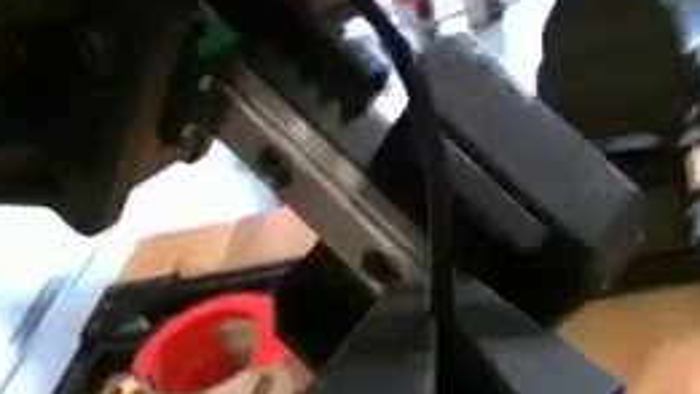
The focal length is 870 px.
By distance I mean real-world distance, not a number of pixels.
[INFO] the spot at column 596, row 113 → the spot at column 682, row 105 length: 4.4 centimeters
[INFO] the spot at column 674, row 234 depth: 49.7 centimeters
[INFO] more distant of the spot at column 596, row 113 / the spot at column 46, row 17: the spot at column 596, row 113
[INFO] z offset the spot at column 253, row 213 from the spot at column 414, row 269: 62.0 centimeters
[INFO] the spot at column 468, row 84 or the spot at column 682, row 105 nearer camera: the spot at column 468, row 84
